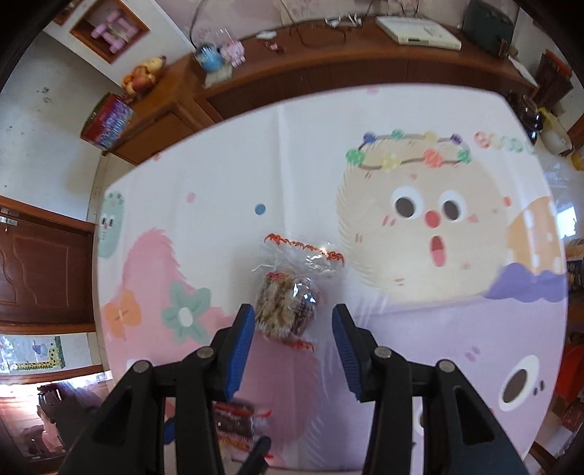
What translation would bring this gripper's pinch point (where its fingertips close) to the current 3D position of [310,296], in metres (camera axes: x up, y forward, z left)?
(0.005, 0.026, -0.011)

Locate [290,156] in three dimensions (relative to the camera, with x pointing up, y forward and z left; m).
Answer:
(0.089, 0.198, 0.002)

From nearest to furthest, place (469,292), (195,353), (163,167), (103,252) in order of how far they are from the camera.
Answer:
(195,353) → (469,292) → (163,167) → (103,252)

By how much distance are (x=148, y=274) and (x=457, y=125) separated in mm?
387

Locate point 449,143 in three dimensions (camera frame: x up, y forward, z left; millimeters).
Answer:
(105, 159, -152)

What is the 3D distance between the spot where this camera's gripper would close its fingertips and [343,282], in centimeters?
5.9

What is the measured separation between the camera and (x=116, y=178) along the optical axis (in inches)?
52.28

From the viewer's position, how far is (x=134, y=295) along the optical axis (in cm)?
23.3

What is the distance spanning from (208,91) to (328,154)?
826mm

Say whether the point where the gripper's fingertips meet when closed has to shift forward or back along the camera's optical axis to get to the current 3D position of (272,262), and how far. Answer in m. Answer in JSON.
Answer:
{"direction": "forward", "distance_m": 0.056}

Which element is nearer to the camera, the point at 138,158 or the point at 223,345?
the point at 223,345

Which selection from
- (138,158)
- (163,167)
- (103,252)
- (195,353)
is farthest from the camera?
(138,158)

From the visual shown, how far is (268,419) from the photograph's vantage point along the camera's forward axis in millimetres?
171

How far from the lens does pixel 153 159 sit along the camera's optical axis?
256mm

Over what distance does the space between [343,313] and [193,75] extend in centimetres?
104.7

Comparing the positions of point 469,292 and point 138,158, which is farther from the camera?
point 138,158

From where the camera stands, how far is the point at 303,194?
0.189m

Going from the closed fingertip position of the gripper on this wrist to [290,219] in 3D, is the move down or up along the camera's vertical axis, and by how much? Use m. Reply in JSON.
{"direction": "up", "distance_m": 0.064}

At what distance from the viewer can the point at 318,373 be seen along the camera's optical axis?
0.167 metres

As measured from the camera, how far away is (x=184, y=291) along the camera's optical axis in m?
0.210

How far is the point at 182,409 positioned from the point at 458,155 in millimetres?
260

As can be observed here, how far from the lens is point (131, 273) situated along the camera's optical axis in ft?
0.782

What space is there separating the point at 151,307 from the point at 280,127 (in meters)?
0.249

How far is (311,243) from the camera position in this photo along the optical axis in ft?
0.597

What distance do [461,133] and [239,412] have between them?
34.2 centimetres

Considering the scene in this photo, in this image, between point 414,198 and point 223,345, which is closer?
point 223,345

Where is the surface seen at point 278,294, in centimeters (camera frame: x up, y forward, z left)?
(-2.9, 15.3, 1.0)
